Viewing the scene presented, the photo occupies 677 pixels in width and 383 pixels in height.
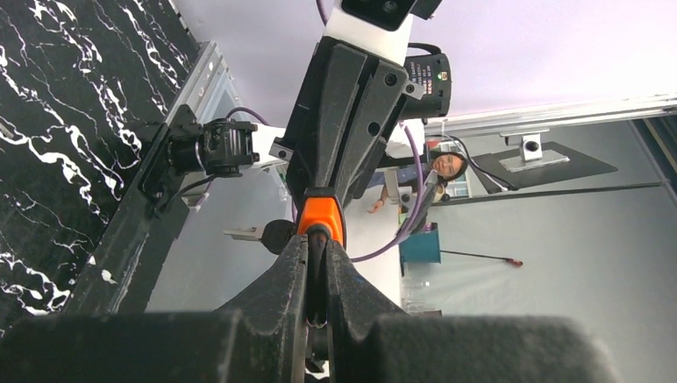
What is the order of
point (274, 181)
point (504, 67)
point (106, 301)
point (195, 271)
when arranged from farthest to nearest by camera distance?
point (274, 181), point (504, 67), point (195, 271), point (106, 301)

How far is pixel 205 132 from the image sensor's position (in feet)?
1.853

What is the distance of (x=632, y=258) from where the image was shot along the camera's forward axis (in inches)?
109.21

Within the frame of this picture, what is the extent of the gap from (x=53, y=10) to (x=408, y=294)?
2753 mm

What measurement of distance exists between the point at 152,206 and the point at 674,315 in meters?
3.265

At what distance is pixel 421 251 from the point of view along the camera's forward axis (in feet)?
9.322

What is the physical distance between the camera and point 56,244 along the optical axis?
406 millimetres

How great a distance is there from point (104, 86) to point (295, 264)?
20.24 inches

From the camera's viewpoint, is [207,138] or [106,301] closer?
[106,301]

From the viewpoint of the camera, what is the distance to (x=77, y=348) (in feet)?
0.099

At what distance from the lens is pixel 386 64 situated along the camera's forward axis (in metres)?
0.240

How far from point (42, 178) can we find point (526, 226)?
3.218 metres

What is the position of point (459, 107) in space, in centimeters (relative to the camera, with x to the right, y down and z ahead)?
(27.1, -18.9, 86.9)

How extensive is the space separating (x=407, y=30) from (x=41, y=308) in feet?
1.469

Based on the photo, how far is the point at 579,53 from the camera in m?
0.744

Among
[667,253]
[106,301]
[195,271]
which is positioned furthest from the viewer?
[667,253]

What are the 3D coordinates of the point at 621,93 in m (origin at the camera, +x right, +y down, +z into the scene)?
(0.585, -0.203, 0.807)

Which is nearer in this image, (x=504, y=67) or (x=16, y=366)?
(x=16, y=366)

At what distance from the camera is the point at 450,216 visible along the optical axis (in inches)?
125.30

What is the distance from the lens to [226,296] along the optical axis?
0.750 m

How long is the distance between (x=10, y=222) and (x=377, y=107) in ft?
1.252

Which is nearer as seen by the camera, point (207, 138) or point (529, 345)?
point (529, 345)

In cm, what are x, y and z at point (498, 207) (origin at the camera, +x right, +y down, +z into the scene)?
(131.6, 13.1, 317.3)
